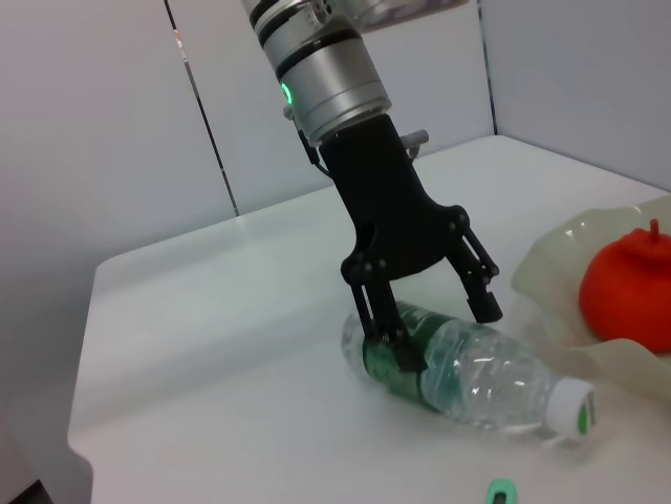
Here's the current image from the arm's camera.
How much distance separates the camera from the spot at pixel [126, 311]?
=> 26.9 inches
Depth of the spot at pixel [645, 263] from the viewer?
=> 16.6 inches
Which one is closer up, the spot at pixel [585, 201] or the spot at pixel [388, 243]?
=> the spot at pixel [388, 243]
